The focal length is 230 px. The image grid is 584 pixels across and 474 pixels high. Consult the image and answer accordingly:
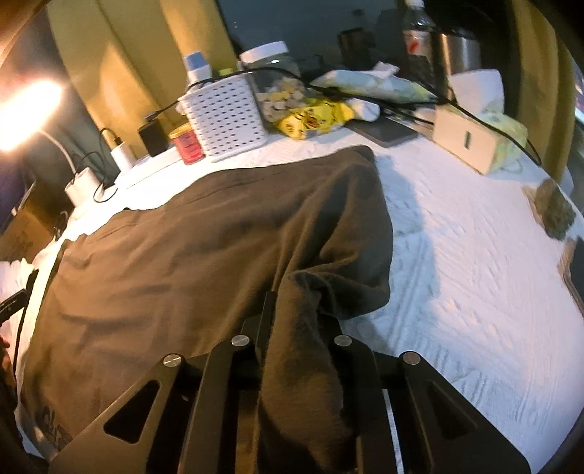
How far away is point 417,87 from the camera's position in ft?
0.80

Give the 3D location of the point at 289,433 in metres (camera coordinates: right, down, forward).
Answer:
(0.000, 0.056, 0.047)

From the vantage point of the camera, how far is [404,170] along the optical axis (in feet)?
0.65

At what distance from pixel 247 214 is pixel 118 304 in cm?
15.1

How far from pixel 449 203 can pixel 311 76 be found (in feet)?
1.62

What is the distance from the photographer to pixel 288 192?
19.5 cm

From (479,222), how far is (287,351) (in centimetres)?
17.8

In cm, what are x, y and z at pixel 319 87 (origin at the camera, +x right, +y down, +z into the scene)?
(4.1, -20.7, 25.6)

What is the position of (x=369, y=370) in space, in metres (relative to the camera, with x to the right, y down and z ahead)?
(0.026, 0.043, 0.061)

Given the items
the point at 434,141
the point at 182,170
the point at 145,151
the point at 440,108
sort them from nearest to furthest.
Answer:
the point at 440,108 → the point at 434,141 → the point at 182,170 → the point at 145,151

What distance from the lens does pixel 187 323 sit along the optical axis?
0.443 ft

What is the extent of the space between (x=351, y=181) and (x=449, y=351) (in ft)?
0.47

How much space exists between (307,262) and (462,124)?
0.22 metres

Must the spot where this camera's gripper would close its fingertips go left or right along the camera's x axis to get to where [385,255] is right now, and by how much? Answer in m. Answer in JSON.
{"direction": "right", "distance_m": 0.058}

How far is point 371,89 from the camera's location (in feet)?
0.79

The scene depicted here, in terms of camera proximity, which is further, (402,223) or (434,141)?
(434,141)

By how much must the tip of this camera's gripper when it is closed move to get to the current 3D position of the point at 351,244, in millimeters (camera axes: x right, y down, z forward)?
(38, -33, 8)

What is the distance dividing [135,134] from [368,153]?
42.9cm

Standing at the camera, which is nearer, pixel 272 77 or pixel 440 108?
pixel 440 108

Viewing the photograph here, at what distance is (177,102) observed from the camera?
31.0 centimetres

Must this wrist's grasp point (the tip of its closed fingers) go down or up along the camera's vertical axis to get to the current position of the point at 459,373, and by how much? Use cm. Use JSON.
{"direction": "down", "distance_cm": 3.8}

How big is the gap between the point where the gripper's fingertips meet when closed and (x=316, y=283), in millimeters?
29

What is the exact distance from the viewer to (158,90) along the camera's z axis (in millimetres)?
297

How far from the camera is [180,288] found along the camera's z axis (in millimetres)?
156

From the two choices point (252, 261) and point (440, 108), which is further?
point (440, 108)

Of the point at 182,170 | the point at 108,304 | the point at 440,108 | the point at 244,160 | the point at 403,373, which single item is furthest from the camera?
the point at 182,170

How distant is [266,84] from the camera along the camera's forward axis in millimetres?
249
